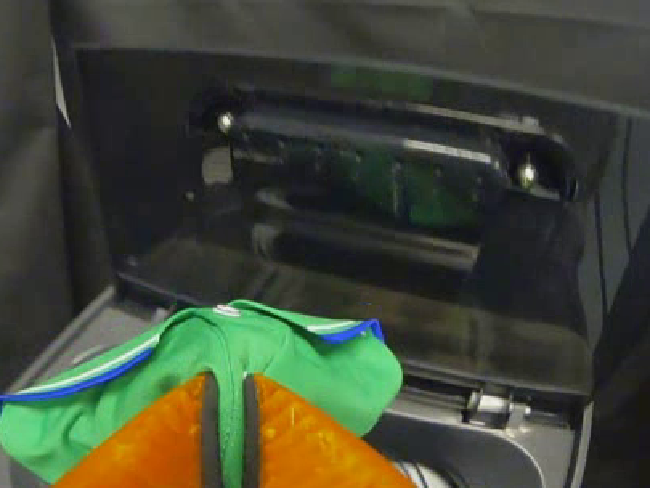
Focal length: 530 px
Estimate depth: the washing machine located at x=517, y=477. Use metres. 0.295 m
Estimate depth: the surface at x=276, y=204. Use metres. 0.302 m
Estimate depth: the green garment located at x=325, y=365. Use metres. 0.162 m
Estimate depth: the surface at x=479, y=368. Use metres. 0.323 m
